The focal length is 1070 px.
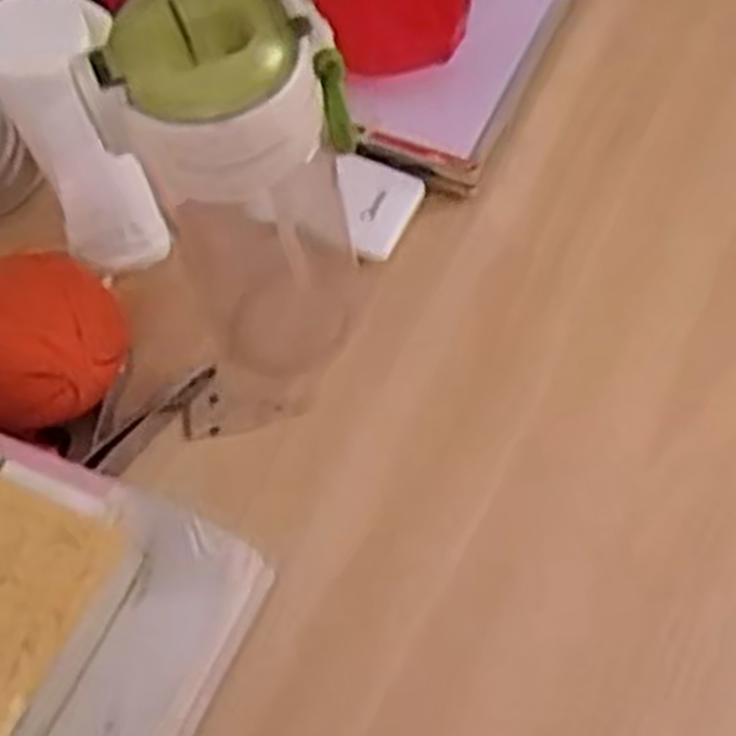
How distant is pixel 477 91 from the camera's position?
589 millimetres

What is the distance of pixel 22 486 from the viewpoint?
1.280ft

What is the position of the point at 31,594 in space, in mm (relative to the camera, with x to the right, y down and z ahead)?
(-110, 75, 367)

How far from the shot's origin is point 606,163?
1.821ft

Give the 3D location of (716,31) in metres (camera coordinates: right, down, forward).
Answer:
(0.201, -0.195, 0.597)

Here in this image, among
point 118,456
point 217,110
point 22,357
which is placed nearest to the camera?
point 217,110

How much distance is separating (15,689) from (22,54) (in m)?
0.249

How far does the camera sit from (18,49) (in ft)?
1.471

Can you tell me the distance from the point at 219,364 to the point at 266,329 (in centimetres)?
2.7

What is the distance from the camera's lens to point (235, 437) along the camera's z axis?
0.491 metres

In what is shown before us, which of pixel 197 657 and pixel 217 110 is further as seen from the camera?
pixel 197 657

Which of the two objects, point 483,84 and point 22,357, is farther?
point 483,84

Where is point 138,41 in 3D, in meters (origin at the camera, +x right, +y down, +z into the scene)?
(-0.073, -0.105, 0.351)

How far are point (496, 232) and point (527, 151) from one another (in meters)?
0.054

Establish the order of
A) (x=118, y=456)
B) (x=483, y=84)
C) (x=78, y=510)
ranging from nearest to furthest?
(x=78, y=510) → (x=118, y=456) → (x=483, y=84)

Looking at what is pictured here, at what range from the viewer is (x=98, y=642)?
40.9cm

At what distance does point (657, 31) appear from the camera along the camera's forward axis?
23.43 inches

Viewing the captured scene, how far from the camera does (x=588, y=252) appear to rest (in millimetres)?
523

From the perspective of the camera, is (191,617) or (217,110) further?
(191,617)

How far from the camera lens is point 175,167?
0.364m

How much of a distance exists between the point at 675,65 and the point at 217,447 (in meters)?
0.333

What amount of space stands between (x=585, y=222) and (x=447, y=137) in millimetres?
108

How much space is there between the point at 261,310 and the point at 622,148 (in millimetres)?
212
